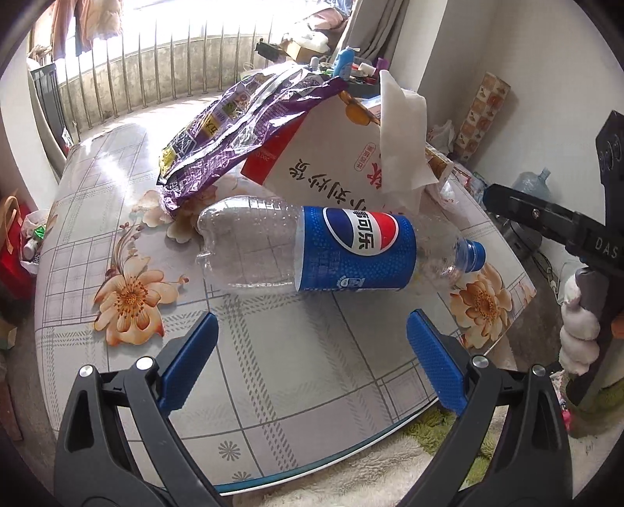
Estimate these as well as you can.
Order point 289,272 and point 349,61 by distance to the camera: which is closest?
point 289,272
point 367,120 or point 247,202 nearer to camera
point 247,202
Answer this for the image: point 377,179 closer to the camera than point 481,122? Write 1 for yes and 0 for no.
1
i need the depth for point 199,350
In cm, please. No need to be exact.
9 centimeters
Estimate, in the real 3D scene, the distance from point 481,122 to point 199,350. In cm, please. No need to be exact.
178 centimeters
